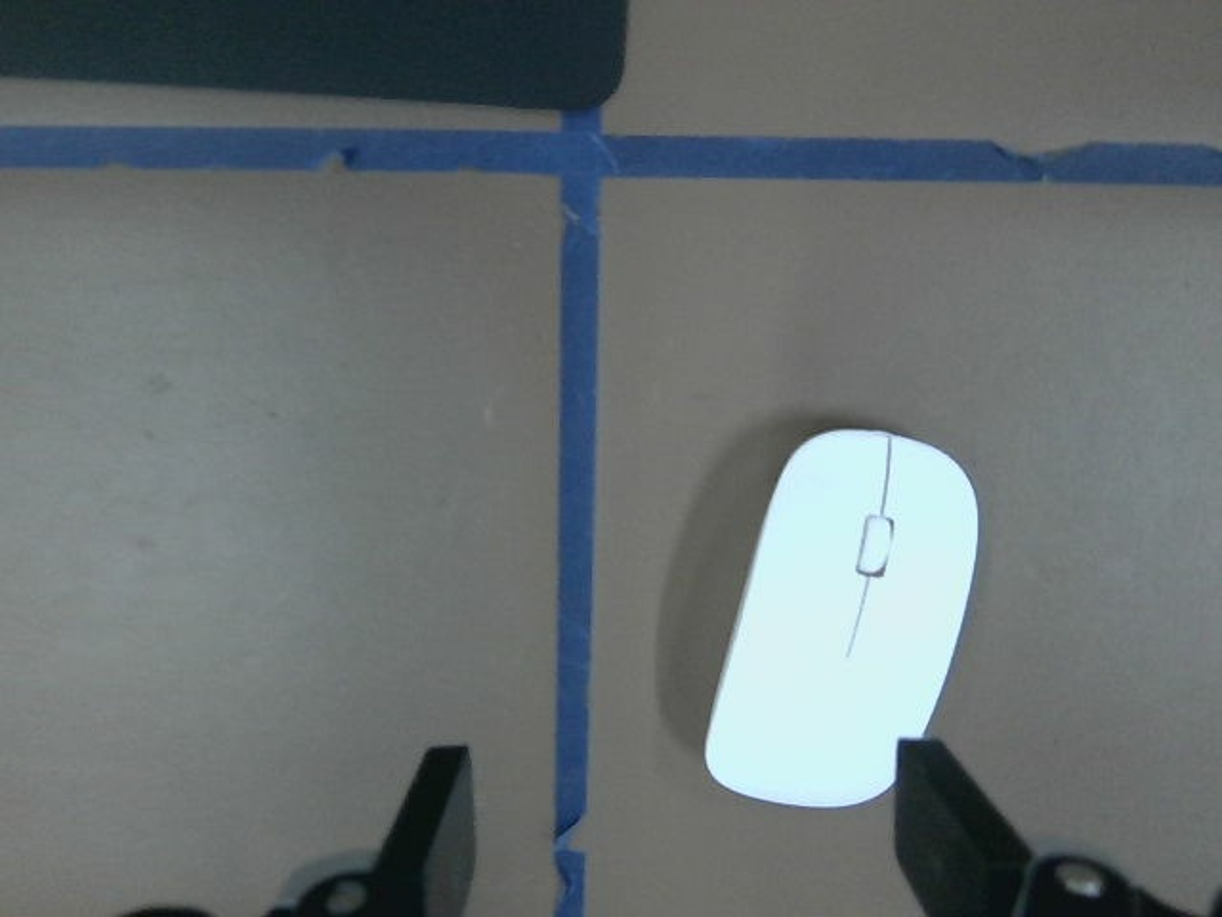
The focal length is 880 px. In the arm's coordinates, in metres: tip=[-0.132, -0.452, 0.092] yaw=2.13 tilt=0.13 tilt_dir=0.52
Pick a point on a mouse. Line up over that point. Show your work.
Mouse: at (863, 564)
Going straight down, the gripper lands at: (660, 592)
Offset right in the image ≈ 0.053 m
Offset up in the image ≈ 0.013 m
Image right, in the arm's axes = (cos(yaw), sin(yaw)) = (cos(2.13), sin(2.13)) = (-0.531, 0.848)
Image up, in the arm's axes = (-sin(yaw), cos(yaw)) = (-0.848, -0.531)
Move = offset right * image right + offset up * image up = 0.053 * (-0.531, 0.848) + 0.013 * (-0.848, -0.531) = (-0.039, 0.038) m
Goal = tip + move = (-0.132, -0.452) + (-0.039, 0.038) = (-0.171, -0.414) m
Distance to move = sqrt((-0.039)^2 + 0.038^2) = 0.054 m
Lined up before moving (within 0.02 m)? 0.054 >= 0.02, so no
